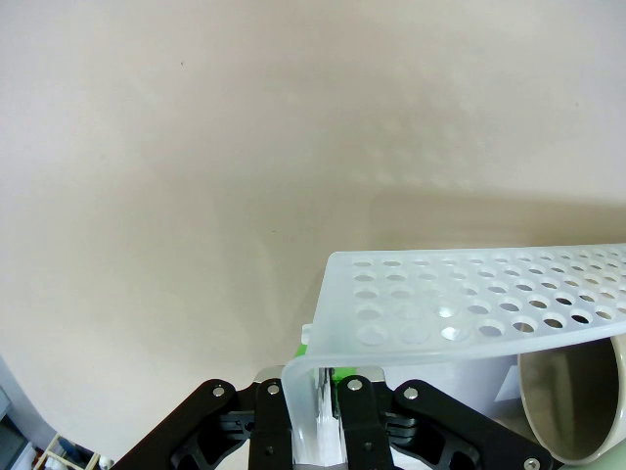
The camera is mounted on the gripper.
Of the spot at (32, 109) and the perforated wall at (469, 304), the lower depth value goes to the perforated wall at (469, 304).
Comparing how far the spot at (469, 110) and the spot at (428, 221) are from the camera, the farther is the spot at (428, 221).
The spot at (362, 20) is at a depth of 12.3 cm.
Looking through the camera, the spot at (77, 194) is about 17.7 cm away.
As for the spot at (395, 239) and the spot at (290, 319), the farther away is the spot at (290, 319).
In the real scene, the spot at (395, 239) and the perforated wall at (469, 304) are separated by 6.4 cm, point to point.
